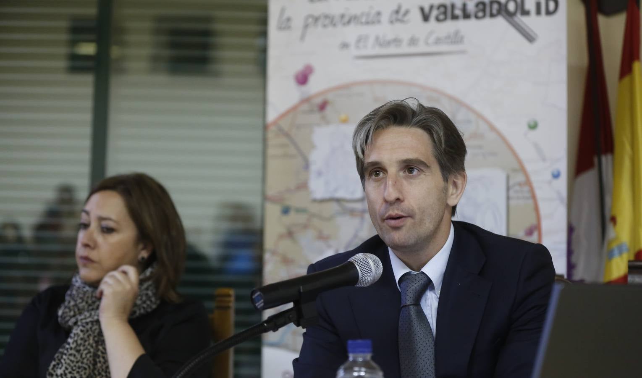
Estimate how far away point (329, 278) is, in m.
3.221
